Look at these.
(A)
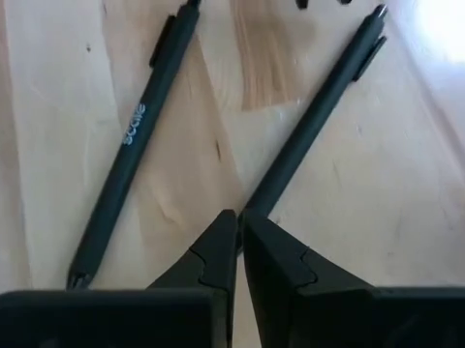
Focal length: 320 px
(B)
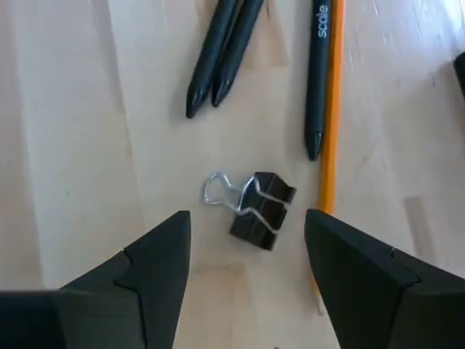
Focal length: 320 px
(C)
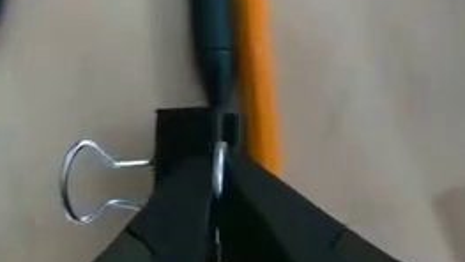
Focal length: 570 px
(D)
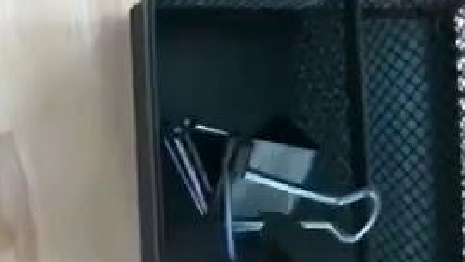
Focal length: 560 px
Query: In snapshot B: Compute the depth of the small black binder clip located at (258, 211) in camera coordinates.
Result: 0.144 metres
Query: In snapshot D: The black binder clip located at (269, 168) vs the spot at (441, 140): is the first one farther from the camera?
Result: nope
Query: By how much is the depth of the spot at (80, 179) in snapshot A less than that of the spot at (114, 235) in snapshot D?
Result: 0.034 metres
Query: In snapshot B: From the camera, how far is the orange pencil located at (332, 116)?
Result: 0.162 metres
